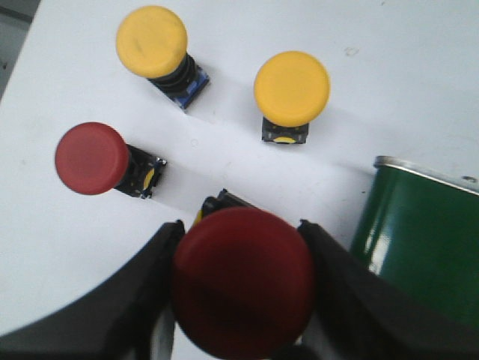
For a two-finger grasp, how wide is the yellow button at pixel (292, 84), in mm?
approx. 38 mm

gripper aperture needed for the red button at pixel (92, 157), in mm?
approx. 37 mm

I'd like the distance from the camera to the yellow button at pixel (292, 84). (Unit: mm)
approx. 186 mm

